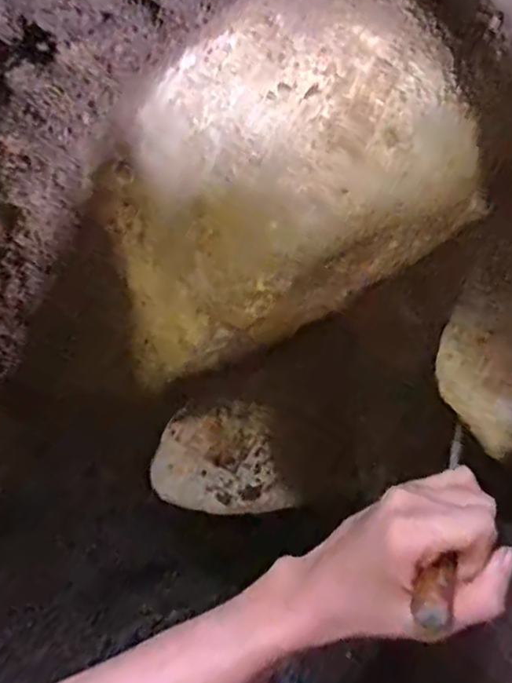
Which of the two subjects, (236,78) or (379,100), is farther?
(236,78)

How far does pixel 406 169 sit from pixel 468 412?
177mm

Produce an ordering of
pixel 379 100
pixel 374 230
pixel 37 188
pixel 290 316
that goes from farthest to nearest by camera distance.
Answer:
1. pixel 37 188
2. pixel 290 316
3. pixel 374 230
4. pixel 379 100

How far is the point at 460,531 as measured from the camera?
1.083ft

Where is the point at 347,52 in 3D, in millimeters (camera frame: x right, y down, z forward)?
(54, -172, 342)

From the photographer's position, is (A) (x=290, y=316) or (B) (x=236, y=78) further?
(A) (x=290, y=316)

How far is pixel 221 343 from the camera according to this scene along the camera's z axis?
0.471 metres

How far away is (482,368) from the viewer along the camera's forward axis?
409 mm

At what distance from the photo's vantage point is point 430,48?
34.6cm

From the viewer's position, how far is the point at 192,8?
0.467 meters

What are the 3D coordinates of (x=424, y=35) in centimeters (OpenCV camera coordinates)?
(10.3, -18.6, 34.5)

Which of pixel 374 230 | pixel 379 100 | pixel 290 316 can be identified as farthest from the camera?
pixel 290 316

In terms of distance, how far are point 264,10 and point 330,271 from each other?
180 millimetres

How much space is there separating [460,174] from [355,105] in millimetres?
81

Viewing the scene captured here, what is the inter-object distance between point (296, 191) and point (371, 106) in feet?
0.219

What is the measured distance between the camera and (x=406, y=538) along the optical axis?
0.339 meters

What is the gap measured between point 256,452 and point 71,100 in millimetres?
332

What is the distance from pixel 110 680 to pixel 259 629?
0.265 feet

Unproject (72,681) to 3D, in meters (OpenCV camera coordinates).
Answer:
(-0.095, 0.178, 0.376)

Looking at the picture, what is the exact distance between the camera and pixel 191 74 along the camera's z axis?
0.416 metres

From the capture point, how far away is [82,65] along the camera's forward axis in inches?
20.05

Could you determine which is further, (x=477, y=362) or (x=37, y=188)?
(x=37, y=188)

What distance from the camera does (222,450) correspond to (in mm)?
504
